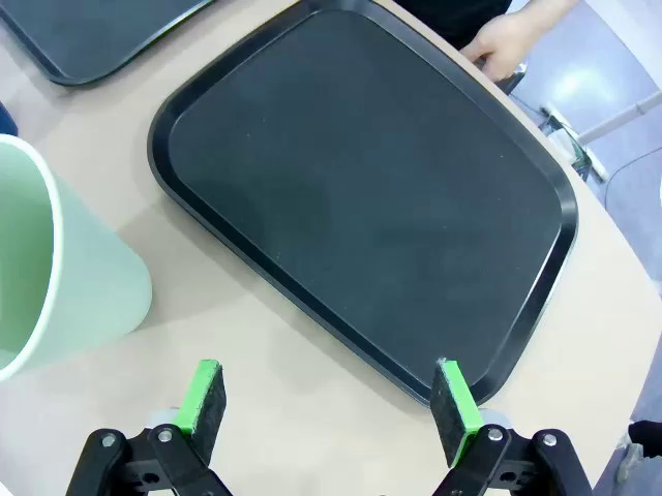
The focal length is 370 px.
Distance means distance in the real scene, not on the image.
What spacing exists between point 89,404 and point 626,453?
2.257 metres

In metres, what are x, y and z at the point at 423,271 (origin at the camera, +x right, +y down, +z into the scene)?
(0.071, 0.012, 0.286)

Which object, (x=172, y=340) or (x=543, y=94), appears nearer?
(x=172, y=340)

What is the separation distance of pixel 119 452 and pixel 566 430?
0.395 meters

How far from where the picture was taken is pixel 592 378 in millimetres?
317

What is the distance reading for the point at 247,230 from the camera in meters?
0.263

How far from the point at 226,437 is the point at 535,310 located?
0.274 meters

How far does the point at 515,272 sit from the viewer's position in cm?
30.5

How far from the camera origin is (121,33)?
261 millimetres

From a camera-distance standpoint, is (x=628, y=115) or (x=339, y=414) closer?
(x=339, y=414)

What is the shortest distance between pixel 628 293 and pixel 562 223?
5.78 inches

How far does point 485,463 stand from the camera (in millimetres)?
74

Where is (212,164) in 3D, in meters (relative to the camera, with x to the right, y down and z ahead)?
(-0.089, -0.068, 0.264)

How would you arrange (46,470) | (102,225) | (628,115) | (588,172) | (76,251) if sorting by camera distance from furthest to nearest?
(588,172)
(628,115)
(46,470)
(102,225)
(76,251)

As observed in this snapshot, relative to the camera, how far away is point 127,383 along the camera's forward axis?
0.232 meters

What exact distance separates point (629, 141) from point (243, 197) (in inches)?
91.20

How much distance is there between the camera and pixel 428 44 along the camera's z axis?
31.1 centimetres

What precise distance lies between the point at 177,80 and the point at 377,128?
0.174m

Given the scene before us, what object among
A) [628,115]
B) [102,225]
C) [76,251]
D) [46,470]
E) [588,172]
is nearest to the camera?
[76,251]

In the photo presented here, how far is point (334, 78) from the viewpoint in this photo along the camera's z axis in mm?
296

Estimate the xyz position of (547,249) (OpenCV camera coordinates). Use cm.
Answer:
(20.6, -0.7, 31.7)

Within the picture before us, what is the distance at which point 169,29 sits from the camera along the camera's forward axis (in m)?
0.263

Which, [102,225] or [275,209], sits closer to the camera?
[102,225]
